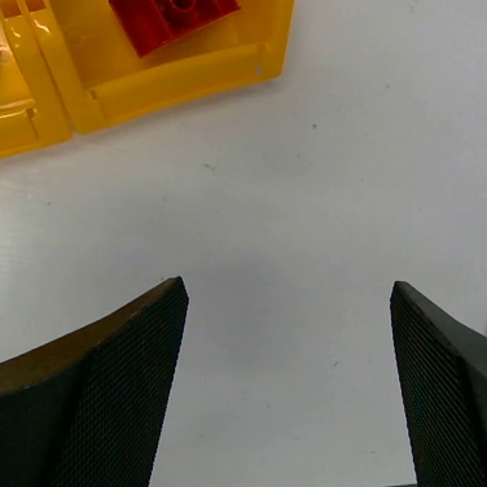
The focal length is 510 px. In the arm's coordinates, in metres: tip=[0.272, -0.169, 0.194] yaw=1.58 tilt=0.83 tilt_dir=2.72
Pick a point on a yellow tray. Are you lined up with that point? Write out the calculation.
Yellow tray: pixel (272, 4)
Going straight down, the gripper lands at: (175, 214)
Offset right in the picture ≈ 0.046 m
Offset up in the picture ≈ 0.118 m
Picture right, in the arm's axes = (cos(yaw), sin(yaw)) = (cos(1.58), sin(1.58)) = (-0.009, 1.000)
Picture up, in the arm's axes = (-sin(yaw), cos(yaw)) = (-1.000, -0.009)
Move = offset right * picture right + offset up * picture up = 0.046 * (-0.009, 1.000) + 0.118 * (-1.000, -0.009) = (-0.118, 0.045) m
Goal = tip + move = (0.272, -0.169) + (-0.118, 0.045) = (0.154, -0.124) m
Length of the move = sqrt((-0.118)^2 + 0.045^2) = 0.126 m
Lined up (within 0.02 m)? 0.126 >= 0.02, so no
